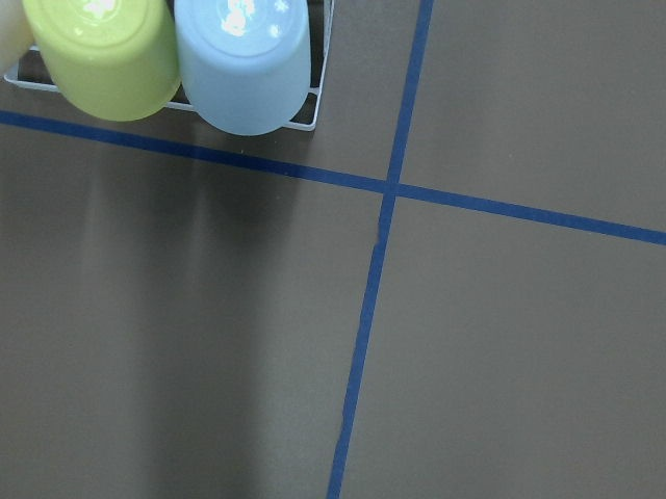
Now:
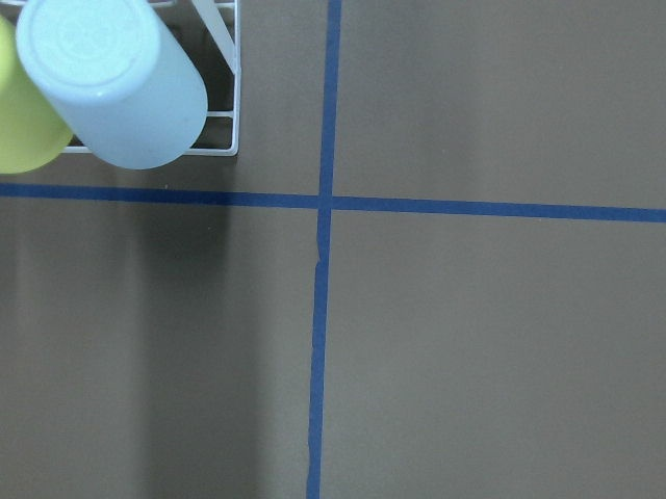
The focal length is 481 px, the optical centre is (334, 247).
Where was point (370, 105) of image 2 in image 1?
[447, 101]
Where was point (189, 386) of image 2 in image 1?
[239, 343]
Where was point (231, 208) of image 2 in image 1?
[301, 181]
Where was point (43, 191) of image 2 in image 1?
[122, 139]
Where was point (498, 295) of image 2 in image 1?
[539, 298]
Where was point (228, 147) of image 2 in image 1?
[309, 122]
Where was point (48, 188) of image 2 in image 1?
[127, 137]
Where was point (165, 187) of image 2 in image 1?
[241, 152]
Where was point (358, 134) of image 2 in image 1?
[431, 127]
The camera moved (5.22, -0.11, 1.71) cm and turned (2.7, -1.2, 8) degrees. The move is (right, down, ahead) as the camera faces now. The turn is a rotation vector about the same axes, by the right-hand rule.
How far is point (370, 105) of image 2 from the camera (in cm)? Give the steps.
In image 1: (447, 101)
Lens distortion: small
Without the rotation = (447, 101) rotated by (-2.7, 1.2, -8) degrees = (436, 110)
Disparity in x = 436 - 370 = 66 px
Pixels from centre = 436 - 334 = 102 px
Depth = (focal length * move right - pixels from centre * move ahead) / disparity = (481 * 5.22 - 102 * 1.71) / 66 = (2510.82 - 174.42) / 66 = 2336.4 / 66 = 35.4 cm
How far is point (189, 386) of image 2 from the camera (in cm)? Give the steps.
In image 1: (239, 343)
Lens distortion: small
Without the rotation = (239, 343) rotated by (-2.7, 1.2, -8) degrees = (264, 378)
Disparity in x = 264 - 189 = 75 px
Pixels from centre = 264 - 334 = -70 px
Depth = (focal length * move right - pixels from centre * move ahead) / disparity = (481 * 5.22 - (-70) * 1.71) / 75 = (2510.82 - (-119.7)) / 75 = 2630.52 / 75 = 35.1 cm
